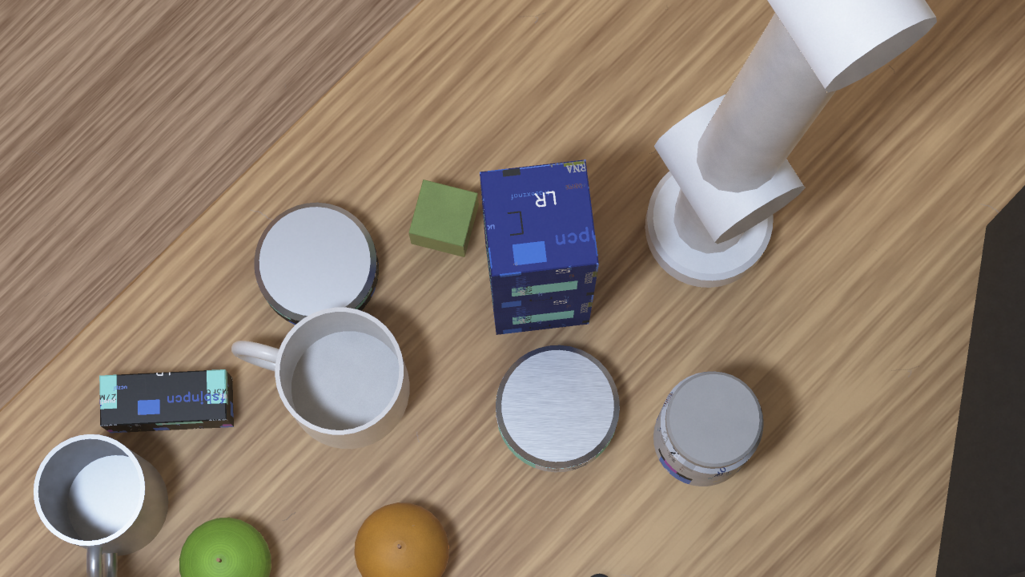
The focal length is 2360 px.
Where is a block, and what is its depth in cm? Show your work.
Location: (444, 218)
Edge pixels: (435, 250), (451, 187)
Span in the image = √((451 − 435)² + (250 − 187)²) = 65 px
Actual span ≈ 4.6 cm
Depth = focal length × actual span ÷ span in the image = 2360 × 4.6 ÷ 65 = 167.0 cm
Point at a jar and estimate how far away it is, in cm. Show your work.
Location: (708, 429)
Edge pixels: (663, 406), (754, 452)
Span in the image = √((754 − 663)² + (452 − 406)²) = 102 px
Actual span ≈ 6.6 cm
Depth = focal length × actual span ÷ span in the image = 2360 × 6.6 ÷ 102 = 152.7 cm
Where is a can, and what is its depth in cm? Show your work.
Location: (557, 408)
Edge pixels: (557, 345), (557, 471)
Span in the image = 471 − 345 = 126 px
Actual span ≈ 8.6 cm
Depth = focal length × actual span ÷ span in the image = 2360 × 8.6 ÷ 126 = 161.1 cm
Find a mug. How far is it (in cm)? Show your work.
Location: (337, 376)
Edge pixels: (295, 325), (391, 429)
Span in the image = √((391 − 295)² + (429 − 325)²) = 142 px
Actual span ≈ 9.8 cm
Depth = focal length × actual span ÷ span in the image = 2360 × 9.8 ÷ 142 = 162.9 cm
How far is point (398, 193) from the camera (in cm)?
167.5
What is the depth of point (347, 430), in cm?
156.0
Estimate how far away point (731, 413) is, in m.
1.533
